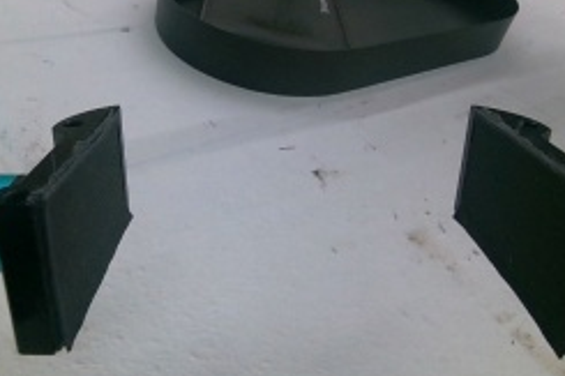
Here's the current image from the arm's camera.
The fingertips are 8 cm off the table.
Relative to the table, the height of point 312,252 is 0 cm.
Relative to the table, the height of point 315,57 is 3 cm.
